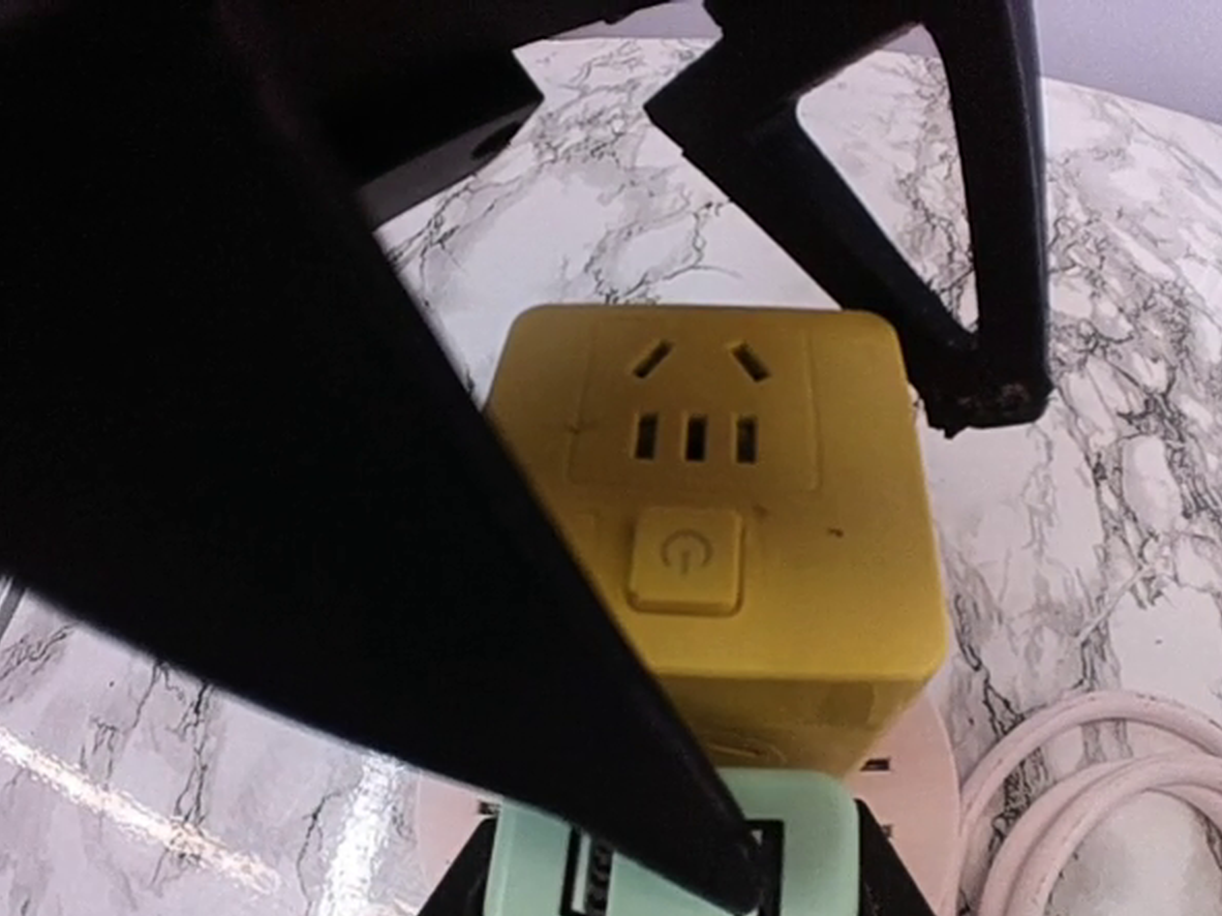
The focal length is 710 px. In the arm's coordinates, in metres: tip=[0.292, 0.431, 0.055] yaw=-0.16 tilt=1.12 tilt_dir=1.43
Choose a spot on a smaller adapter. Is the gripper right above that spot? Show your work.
Smaller adapter: at (670, 910)
Spot straight below the gripper: (650, 853)
Offset right in the picture ≈ 0.003 m
Offset up in the picture ≈ -0.011 m
Picture right, in the arm's axes = (cos(yaw), sin(yaw)) = (cos(-0.16), sin(-0.16)) = (0.987, -0.159)
Picture up, in the arm's axes = (-sin(yaw), cos(yaw)) = (0.159, 0.987)
Move = offset right × picture right + offset up × picture up = 0.003 × (0.987, -0.159) + (-0.011) × (0.159, 0.987) = (0.001, -0.011) m
New position = tip + move = (0.292, 0.431) + (0.001, -0.011) = (0.293, 0.420) m
Distance to move = √(0.001² + (-0.011)²) = 0.011 m
Lined up (within 0.02 m)? 0.011 < 0.02, so yes
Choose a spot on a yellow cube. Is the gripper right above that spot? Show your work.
Yellow cube: at (712, 528)
Spot straight below the gripper: (650, 853)
Offset right in the picture ≈ 0.009 m
Offset up in the picture ≈ 0.029 m
Picture right, in the arm's axes = (cos(yaw), sin(yaw)) = (cos(-0.16), sin(-0.16)) = (0.987, -0.159)
Picture up, in the arm's axes = (-sin(yaw), cos(yaw)) = (0.159, 0.987)
Move = offset right × picture right + offset up × picture up = 0.009 × (0.987, -0.159) + 0.029 × (0.159, 0.987) = (0.013, 0.027) m
New position = tip + move = (0.292, 0.431) + (0.013, 0.027) = (0.305, 0.458) m
Distance to move = √(0.013² + 0.027²) = 0.030 m
Lined up (within 0.02 m)? 0.030 ≥ 0.02, so no
